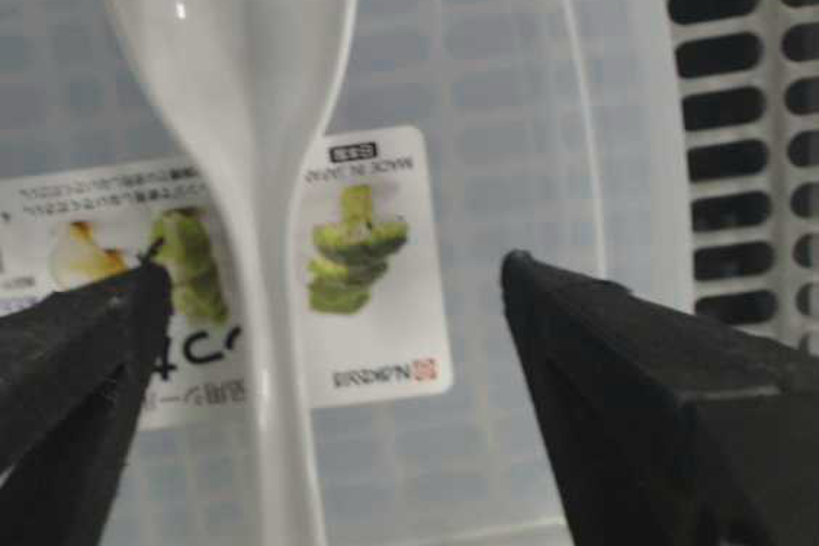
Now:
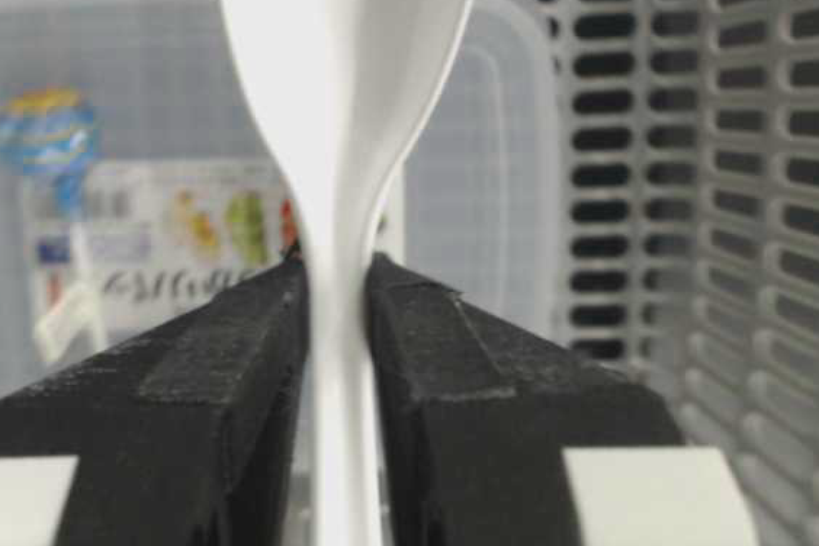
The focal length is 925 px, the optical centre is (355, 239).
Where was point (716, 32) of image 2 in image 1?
out of view
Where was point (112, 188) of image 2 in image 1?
out of view
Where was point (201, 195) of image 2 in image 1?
[105, 224]
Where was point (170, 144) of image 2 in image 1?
[45, 149]
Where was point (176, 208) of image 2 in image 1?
[69, 249]
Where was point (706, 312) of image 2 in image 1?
out of view
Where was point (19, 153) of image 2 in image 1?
out of view
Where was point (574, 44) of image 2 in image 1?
out of view
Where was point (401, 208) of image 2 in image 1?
[426, 207]
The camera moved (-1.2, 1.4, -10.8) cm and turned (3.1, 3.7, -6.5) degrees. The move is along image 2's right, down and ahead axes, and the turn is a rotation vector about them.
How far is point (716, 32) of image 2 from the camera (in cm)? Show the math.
Same point in image 1: out of view, so can't triangulate
Depth by eye ≈ 33.0 cm
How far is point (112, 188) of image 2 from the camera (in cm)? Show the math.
Same point in image 1: out of view, so can't triangulate
Depth by eye ≈ 28.0 cm
